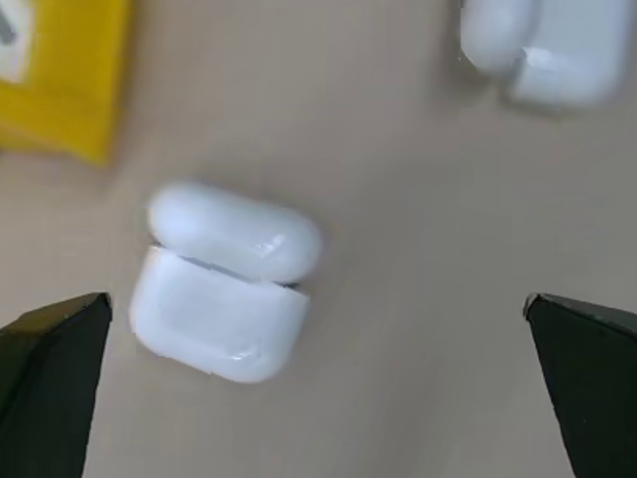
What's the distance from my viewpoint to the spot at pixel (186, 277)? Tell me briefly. Close to 15.4 centimetres.
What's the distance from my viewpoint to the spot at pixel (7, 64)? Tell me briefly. Close to 16.3 centimetres.
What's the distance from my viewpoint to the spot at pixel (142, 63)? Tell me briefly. Close to 18.7 centimetres.
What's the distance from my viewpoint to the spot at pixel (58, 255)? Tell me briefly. Close to 17.0 centimetres.
